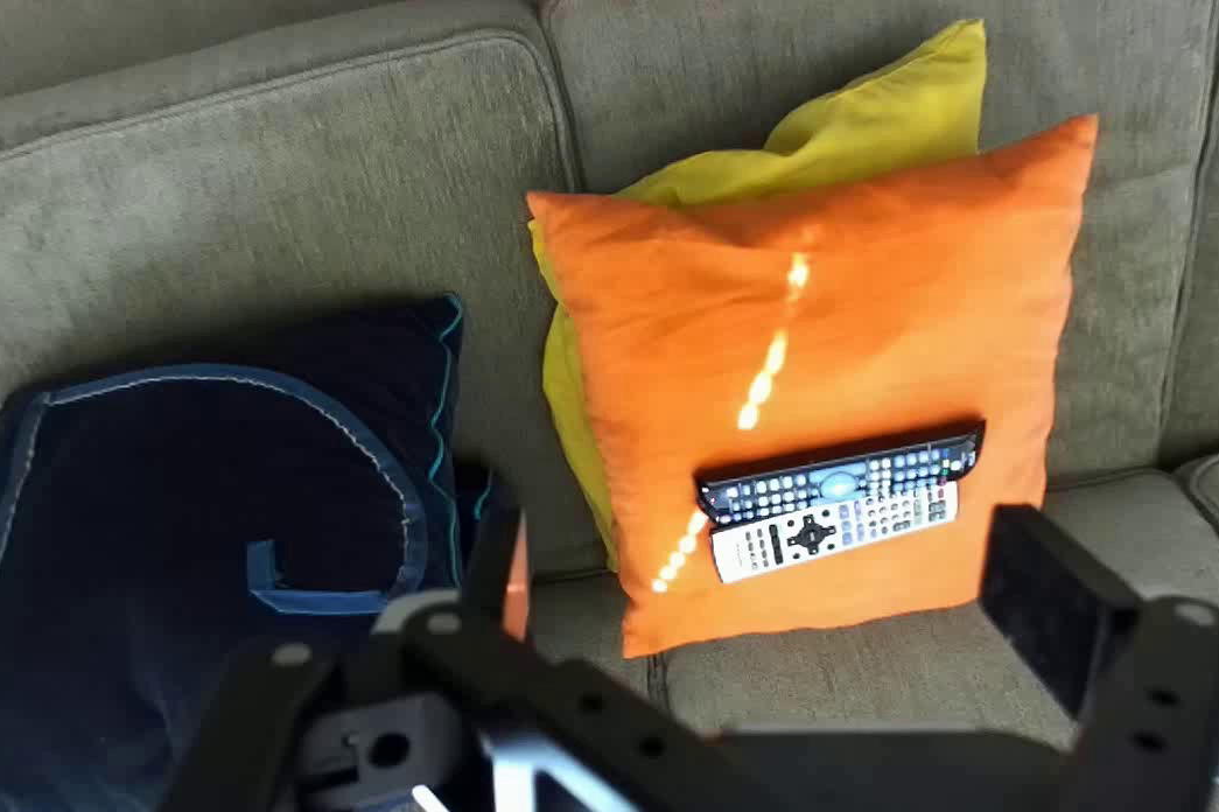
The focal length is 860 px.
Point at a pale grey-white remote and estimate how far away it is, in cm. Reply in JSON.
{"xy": [761, 546], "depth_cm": 66.5}
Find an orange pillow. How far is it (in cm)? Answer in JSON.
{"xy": [828, 316], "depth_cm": 59.4}
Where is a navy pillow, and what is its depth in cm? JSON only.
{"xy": [216, 505], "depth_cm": 58.0}
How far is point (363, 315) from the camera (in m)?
0.736
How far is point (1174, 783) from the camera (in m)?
0.079
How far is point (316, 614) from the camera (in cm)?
53.2
